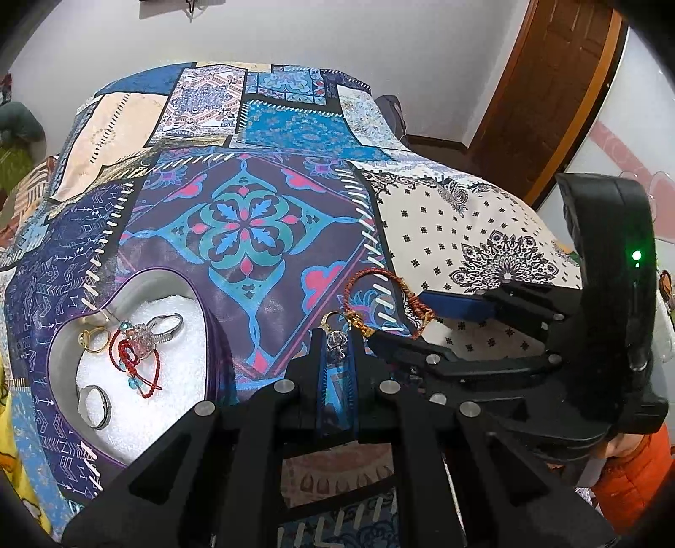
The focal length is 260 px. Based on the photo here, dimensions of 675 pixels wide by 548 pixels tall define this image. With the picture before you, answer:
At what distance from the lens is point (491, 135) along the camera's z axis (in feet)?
5.025

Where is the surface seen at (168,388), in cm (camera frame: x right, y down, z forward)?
(-7.0, 4.8, 8.2)

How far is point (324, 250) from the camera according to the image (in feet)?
0.572

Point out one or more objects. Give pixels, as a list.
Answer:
- small ring [335, 332]

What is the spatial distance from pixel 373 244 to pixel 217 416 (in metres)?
0.158

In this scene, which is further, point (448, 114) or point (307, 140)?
point (448, 114)

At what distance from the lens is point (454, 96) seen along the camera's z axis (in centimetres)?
142.5

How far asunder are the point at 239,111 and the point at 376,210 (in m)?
0.399

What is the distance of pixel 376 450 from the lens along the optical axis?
11.0cm

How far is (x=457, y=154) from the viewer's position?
183.0 cm

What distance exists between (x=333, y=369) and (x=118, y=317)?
0.401 ft

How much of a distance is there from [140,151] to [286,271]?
373mm

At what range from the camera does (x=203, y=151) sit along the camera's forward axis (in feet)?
0.691

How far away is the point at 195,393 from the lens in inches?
3.22

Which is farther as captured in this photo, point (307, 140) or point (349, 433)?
point (307, 140)

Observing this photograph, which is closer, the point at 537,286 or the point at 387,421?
the point at 387,421

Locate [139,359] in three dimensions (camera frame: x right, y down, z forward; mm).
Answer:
(-90, 40, 86)

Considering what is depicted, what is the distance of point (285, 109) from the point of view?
18.11 inches
